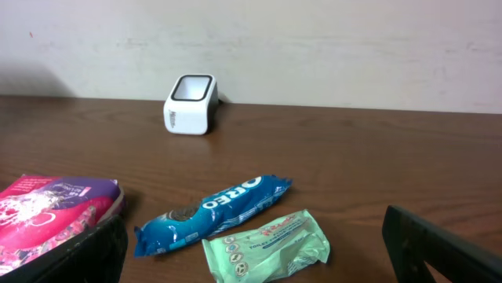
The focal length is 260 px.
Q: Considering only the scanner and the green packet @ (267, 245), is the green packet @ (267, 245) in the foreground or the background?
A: the foreground
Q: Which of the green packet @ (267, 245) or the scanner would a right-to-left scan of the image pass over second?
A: the scanner
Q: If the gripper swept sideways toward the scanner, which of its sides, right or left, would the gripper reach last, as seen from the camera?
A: left
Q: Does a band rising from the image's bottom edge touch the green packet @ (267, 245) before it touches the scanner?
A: yes
